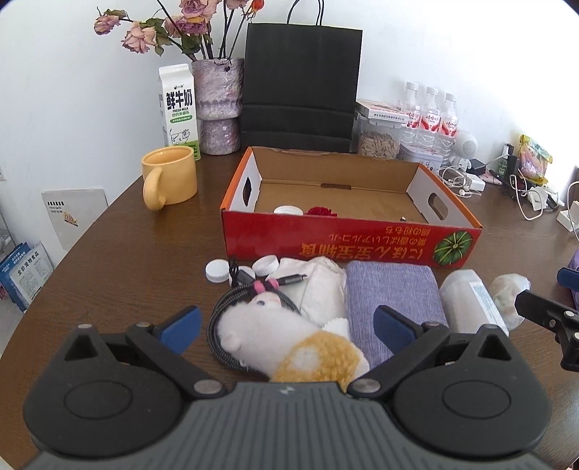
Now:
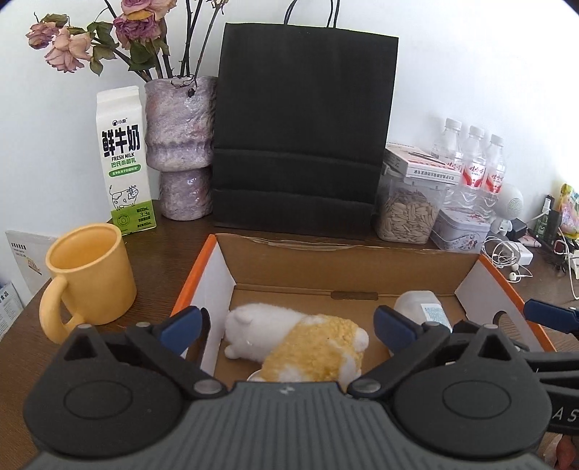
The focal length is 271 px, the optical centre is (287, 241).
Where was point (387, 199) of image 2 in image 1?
[360, 136]
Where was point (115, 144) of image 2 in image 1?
[175, 101]
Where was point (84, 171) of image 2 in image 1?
[130, 129]
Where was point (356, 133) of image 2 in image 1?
[336, 92]
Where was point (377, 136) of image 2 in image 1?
[349, 94]
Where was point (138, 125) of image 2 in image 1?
[191, 89]
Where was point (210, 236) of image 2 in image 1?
[248, 148]
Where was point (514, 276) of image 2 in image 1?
[463, 192]
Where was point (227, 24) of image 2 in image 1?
[249, 23]
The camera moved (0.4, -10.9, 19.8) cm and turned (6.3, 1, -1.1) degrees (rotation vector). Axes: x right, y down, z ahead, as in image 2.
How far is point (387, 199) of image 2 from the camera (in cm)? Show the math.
Same point in image 1: (360, 136)
Lens distortion: too large to triangulate
Estimated depth ≈ 40.2 cm
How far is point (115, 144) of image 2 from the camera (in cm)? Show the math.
Same point in image 1: (175, 101)
Lens distortion: too large to triangulate
Estimated depth ≈ 31.2 cm
